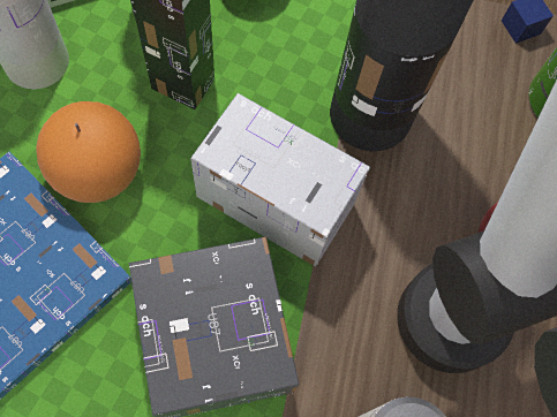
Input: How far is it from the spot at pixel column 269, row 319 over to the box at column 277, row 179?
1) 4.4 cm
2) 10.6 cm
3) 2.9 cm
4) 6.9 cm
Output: 2)
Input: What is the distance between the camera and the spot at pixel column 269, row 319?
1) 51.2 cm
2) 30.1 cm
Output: 1)
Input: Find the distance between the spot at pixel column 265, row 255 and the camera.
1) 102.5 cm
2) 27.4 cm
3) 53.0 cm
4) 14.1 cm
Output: 3)
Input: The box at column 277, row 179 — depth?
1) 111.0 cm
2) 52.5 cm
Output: 2)
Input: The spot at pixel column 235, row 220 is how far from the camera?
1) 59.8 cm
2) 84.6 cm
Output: 1)
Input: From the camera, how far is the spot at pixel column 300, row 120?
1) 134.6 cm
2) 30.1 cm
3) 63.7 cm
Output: 3)
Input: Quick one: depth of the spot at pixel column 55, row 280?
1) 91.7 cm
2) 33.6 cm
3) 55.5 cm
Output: 3)
